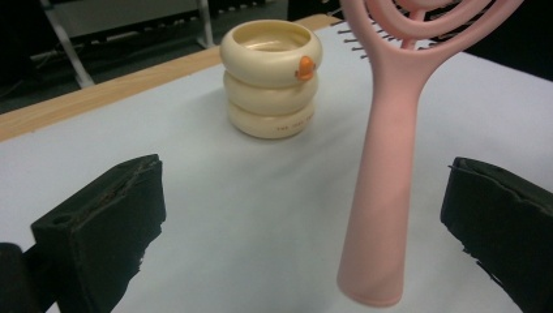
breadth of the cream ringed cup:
10 centimeters
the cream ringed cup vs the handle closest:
the handle
